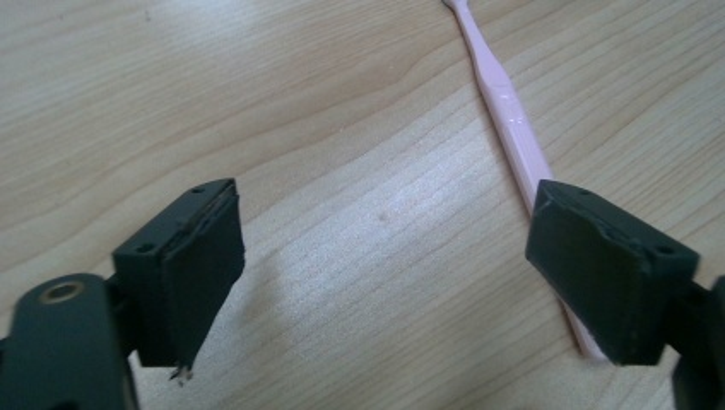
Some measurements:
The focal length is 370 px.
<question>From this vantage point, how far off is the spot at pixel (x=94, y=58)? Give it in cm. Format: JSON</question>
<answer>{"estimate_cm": 15.4}</answer>
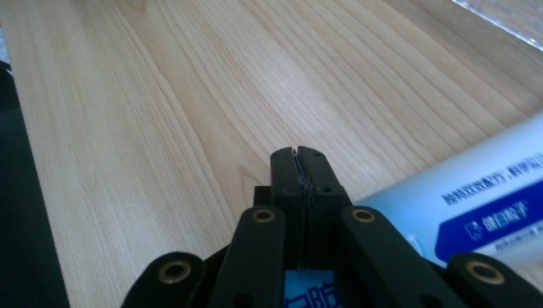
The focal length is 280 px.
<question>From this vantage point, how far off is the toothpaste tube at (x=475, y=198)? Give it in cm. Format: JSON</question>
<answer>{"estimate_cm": 8.7}</answer>
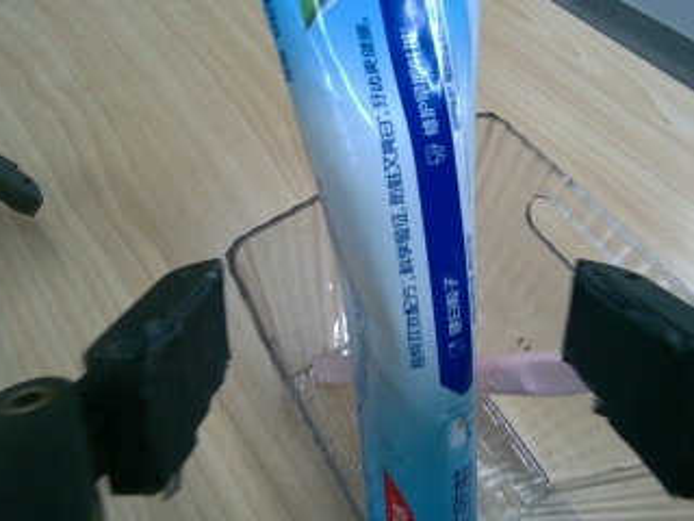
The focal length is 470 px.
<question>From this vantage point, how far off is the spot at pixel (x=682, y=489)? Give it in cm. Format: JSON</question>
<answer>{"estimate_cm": 6.8}</answer>
